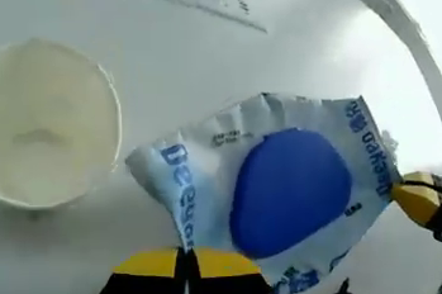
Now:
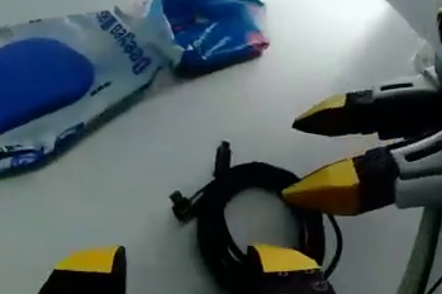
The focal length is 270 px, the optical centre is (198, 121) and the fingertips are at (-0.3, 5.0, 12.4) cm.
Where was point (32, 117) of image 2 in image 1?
[303, 236]
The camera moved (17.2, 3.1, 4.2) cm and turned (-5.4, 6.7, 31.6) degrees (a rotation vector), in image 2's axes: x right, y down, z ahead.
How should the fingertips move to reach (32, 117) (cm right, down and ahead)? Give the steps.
Match in image 1: (303, 236)
Lens distortion: too large to triangulate
Depth by eye ≈ 16.9 cm
Right of the camera ≈ -12.1 cm
Down from the camera ≈ -0.3 cm
From the fingertips = (right, down, depth) - fingertips = (-12.1, -0.3, 16.9) - (-0.3, 5.0, 12.4) = (-11.8, -5.3, 4.5) cm
Is that point where the fingertips would close? no
